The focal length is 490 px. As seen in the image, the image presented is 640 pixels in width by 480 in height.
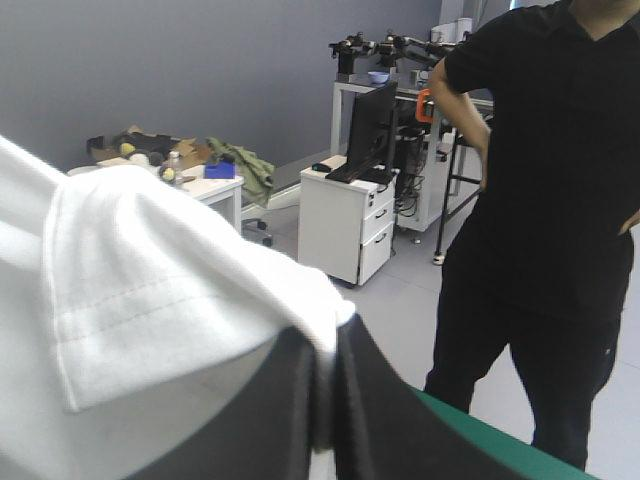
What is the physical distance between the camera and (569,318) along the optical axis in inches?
38.01

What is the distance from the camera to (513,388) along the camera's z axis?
178.9cm

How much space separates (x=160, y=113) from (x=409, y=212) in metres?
1.40

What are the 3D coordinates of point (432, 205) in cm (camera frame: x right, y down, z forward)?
(65.6, -6.5, 285.4)

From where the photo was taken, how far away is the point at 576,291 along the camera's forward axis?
939mm

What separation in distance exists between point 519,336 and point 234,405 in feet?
3.63

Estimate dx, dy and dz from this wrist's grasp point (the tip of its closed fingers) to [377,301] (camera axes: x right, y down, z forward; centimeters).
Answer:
(26.8, 35.8, 215.1)

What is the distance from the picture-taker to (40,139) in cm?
202.2

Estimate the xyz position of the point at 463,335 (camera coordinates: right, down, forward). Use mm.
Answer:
(338, 278, 1161)

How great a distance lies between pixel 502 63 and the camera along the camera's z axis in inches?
35.24

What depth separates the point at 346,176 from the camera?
219.8 centimetres

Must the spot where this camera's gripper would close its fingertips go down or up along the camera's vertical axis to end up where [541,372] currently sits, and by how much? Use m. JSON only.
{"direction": "down", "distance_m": 0.304}

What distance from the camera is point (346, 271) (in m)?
2.33

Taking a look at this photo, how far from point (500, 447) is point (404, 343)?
121.1cm

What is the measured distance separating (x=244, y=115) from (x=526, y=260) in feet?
7.20

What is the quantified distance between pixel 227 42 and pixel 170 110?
0.49 m

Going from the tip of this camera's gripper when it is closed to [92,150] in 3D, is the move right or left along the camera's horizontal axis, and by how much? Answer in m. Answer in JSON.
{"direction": "left", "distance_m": 0.946}

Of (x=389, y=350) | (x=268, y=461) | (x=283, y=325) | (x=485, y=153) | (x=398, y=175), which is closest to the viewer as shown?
(x=268, y=461)

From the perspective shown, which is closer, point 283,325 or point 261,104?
point 283,325

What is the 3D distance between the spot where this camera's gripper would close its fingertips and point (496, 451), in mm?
808

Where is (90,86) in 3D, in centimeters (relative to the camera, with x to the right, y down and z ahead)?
(-96.9, -55.4, 211.5)

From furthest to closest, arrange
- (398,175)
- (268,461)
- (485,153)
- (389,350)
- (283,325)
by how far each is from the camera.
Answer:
1. (398,175)
2. (389,350)
3. (485,153)
4. (283,325)
5. (268,461)

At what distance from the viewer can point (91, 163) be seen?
2226 millimetres

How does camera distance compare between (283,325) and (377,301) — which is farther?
(377,301)

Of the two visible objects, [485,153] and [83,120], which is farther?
[83,120]

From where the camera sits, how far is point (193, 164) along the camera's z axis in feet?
7.43

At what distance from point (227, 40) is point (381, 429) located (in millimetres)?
2760
